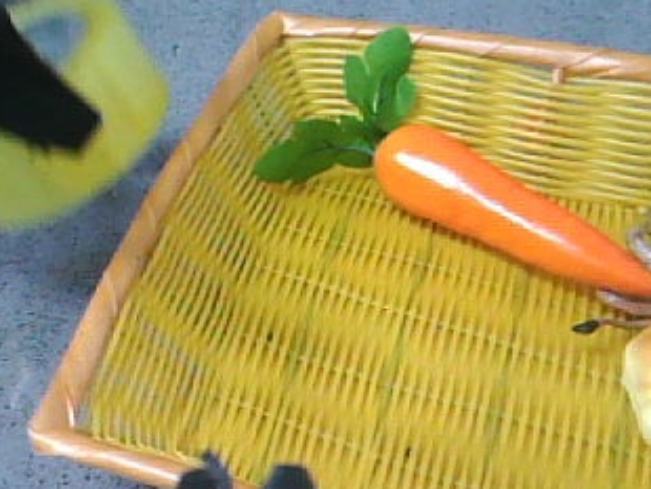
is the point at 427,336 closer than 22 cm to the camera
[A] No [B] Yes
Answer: A
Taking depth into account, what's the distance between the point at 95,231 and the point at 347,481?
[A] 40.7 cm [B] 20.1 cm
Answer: B
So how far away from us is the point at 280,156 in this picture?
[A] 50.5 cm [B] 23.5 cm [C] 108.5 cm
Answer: A
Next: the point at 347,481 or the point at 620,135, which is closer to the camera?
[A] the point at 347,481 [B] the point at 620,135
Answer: A
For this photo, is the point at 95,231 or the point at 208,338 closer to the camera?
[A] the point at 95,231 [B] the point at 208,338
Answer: B
